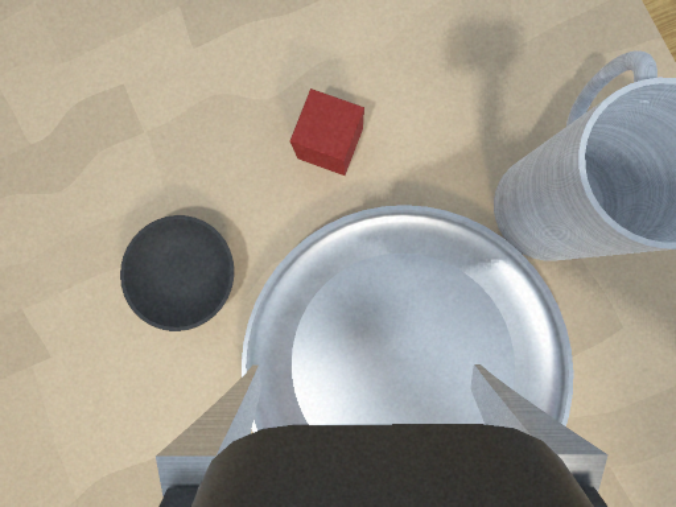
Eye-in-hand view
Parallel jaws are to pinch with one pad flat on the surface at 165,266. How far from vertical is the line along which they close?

2°.

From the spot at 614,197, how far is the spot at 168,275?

340 mm.

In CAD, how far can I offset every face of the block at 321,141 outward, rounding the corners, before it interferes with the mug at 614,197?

114 mm.

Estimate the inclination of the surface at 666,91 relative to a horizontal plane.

90°.

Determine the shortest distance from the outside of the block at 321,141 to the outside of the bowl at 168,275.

82 mm.

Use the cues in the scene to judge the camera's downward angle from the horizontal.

85°.

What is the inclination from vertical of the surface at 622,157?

0°.

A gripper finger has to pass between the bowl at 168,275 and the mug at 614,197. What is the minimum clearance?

201 mm.

